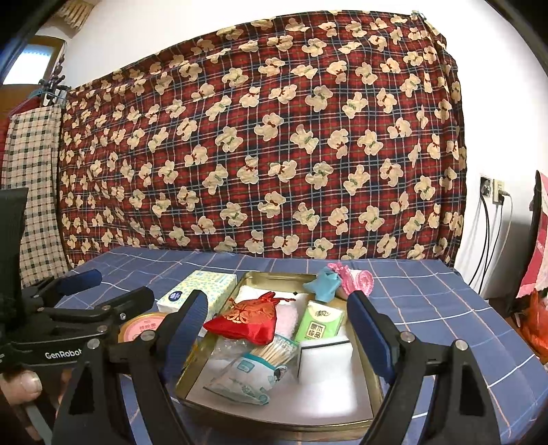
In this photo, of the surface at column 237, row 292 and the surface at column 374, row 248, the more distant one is the surface at column 374, row 248.
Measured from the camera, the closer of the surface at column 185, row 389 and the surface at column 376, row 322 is the surface at column 376, row 322.
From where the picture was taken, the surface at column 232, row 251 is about 61.9 centimeters away.
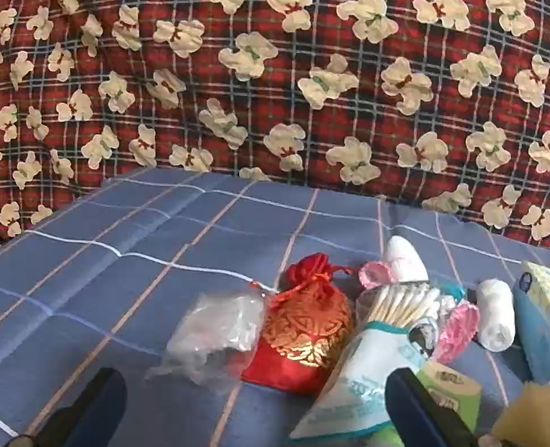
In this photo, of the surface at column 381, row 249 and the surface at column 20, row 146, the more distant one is the surface at column 20, row 146.
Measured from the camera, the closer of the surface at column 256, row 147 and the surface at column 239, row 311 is the surface at column 239, row 311.
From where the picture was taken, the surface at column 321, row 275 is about 24.1 centimeters away.
